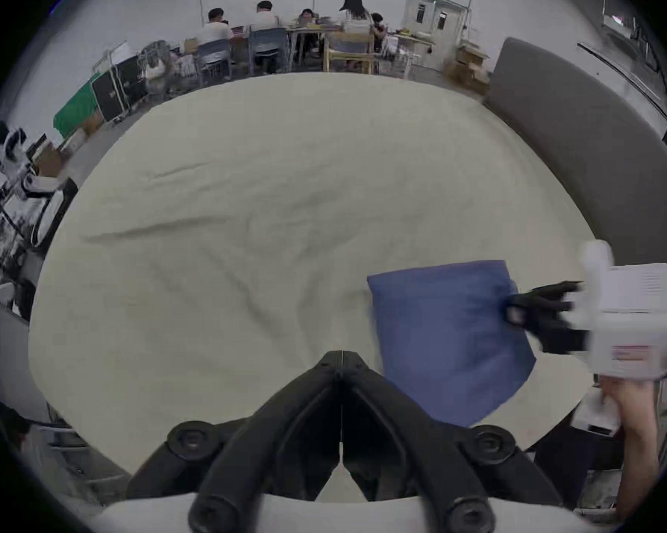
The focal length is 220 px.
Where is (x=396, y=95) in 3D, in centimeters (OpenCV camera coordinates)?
(23.0, -64.7, 62.1)

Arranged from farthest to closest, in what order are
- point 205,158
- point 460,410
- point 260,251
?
point 205,158, point 260,251, point 460,410

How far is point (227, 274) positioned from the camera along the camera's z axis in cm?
27.0

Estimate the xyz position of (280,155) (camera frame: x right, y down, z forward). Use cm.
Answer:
(-11.2, -22.7, 39.7)

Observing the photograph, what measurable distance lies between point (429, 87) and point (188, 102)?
3.881ft

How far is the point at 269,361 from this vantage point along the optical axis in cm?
22.1

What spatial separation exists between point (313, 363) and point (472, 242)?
1.001 feet

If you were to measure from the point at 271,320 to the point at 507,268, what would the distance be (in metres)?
0.37

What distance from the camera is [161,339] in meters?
0.22

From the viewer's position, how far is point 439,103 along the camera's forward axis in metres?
0.63

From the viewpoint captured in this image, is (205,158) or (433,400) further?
(205,158)

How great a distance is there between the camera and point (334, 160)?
39.0cm

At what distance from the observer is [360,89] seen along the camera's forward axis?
627mm

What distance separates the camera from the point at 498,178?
0.41 m

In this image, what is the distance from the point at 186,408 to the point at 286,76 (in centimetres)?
121.5

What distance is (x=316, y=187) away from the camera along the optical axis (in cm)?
35.1

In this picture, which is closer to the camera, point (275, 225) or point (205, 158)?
point (275, 225)

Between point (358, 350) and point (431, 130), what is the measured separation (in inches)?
23.44

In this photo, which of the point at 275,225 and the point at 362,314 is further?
the point at 275,225

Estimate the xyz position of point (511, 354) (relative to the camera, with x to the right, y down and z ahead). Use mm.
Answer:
(243, 124, 212)

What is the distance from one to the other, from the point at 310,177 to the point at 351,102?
421 mm

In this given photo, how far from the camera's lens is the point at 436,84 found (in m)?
2.71

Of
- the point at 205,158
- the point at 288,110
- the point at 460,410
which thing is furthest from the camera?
the point at 288,110
